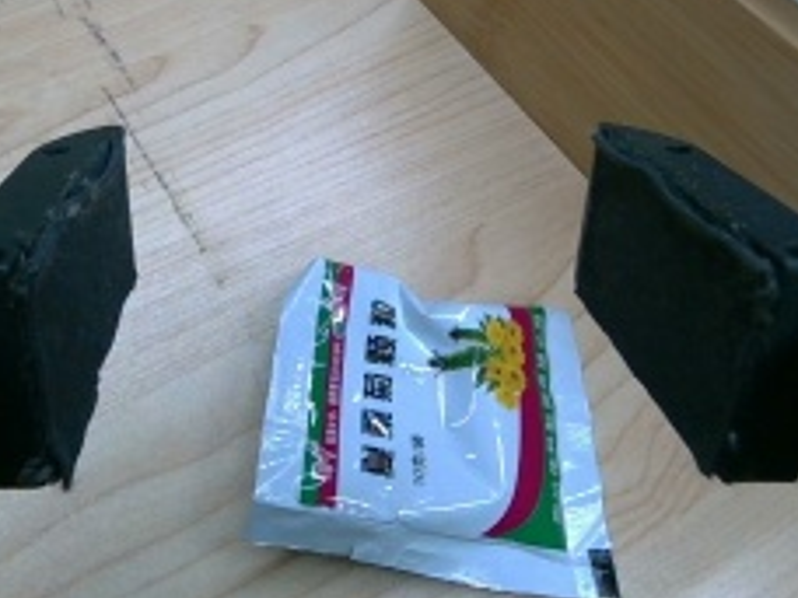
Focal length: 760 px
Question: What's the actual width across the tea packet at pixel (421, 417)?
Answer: Roughly 7.8 centimeters.

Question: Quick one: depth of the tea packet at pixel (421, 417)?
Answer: Roughly 17.0 centimeters.

